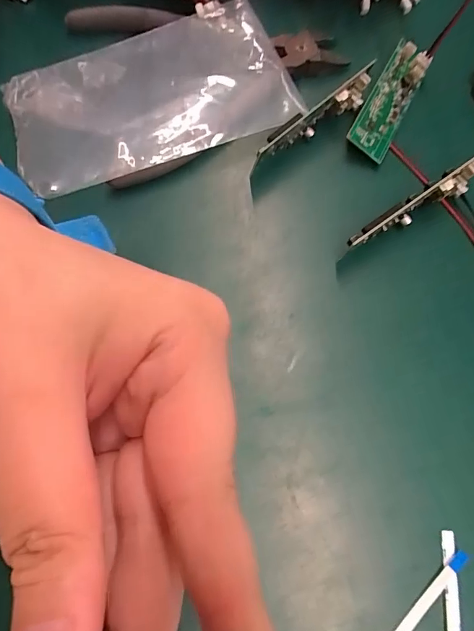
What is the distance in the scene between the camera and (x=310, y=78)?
23.0 cm

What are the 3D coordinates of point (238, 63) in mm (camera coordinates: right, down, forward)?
(1, -129, 216)

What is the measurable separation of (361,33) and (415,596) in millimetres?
281

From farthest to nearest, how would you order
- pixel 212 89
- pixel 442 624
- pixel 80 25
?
pixel 80 25, pixel 212 89, pixel 442 624

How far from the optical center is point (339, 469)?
6.71 inches

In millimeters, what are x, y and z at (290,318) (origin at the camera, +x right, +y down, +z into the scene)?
(24, 1, 188)

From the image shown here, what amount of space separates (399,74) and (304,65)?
51mm

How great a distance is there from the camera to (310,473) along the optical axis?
0.553 feet

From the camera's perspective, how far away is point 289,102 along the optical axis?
21.5 cm

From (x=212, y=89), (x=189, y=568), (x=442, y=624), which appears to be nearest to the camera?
(x=189, y=568)

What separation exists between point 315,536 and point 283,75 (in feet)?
0.710

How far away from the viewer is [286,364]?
18.2 cm

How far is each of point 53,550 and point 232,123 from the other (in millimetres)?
192

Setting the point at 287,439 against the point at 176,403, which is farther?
the point at 287,439

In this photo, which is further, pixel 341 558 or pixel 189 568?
pixel 341 558

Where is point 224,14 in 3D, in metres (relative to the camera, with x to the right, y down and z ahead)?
(-0.007, -0.160, 0.225)

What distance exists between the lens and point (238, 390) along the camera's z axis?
177 mm

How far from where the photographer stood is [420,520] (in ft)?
0.543

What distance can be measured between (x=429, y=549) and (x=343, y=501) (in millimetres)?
36

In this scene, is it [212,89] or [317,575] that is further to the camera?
[212,89]

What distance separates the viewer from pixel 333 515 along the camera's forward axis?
0.538 feet

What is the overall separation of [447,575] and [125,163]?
0.706 ft

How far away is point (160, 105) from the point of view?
0.201 m
